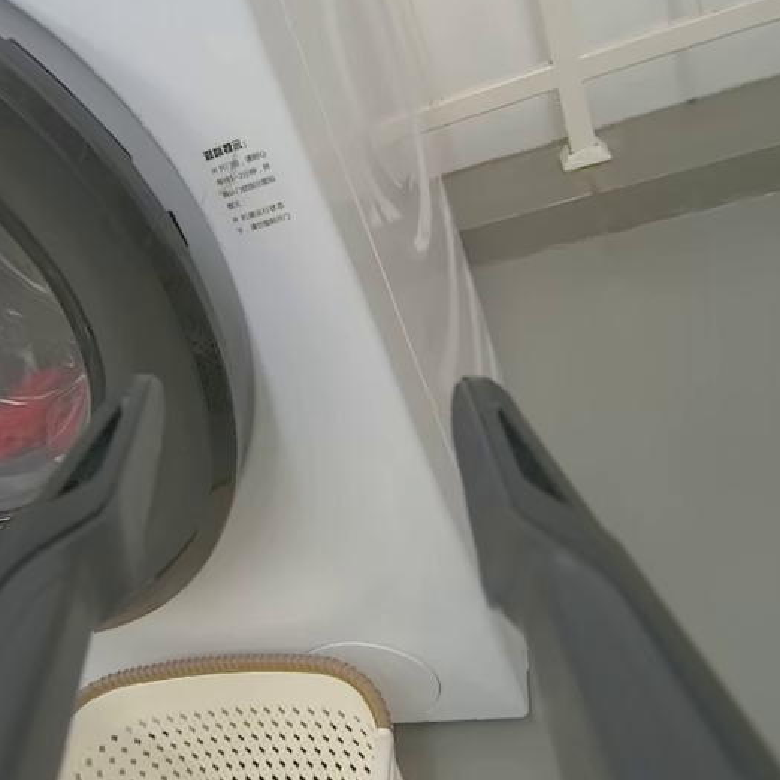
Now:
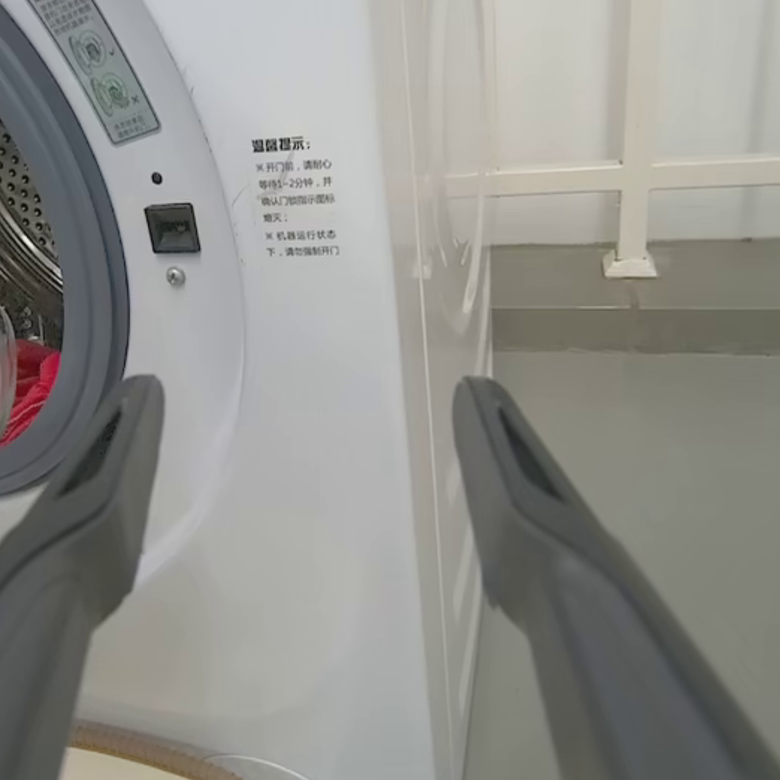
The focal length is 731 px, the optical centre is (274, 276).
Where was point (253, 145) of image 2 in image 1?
[204, 156]
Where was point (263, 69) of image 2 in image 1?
[193, 95]
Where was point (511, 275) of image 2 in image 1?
[473, 195]
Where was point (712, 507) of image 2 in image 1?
[703, 348]
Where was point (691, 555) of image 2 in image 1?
[692, 394]
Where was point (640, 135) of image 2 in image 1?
[564, 32]
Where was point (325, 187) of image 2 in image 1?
[265, 171]
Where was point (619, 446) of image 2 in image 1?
[612, 318]
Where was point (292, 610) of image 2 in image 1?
[340, 511]
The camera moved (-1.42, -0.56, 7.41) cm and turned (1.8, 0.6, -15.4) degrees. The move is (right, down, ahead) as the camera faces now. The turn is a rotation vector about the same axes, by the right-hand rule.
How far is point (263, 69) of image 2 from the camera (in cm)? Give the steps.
Same point in image 1: (193, 95)
Lens distortion: small
Corrected for the turn = (193, 95) rotated by (-1.8, -0.6, 15.4) degrees = (234, 103)
Shift in y = 103 - 69 = 34 px
Pixels from centre = 103 - 276 = -173 px
Depth = (focal length * move down - pixels from centre * move ahead) / shift = (731 * (-0.56) - (-173) * 7.41) / 34 = (-409.36 - (-1281.93)) / 34 = 872.57 / 34 = 25.7 cm
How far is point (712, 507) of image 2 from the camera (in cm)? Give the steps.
Same point in image 1: (703, 348)
Lens distortion: too large to triangulate
Depth ~ 70.2 cm
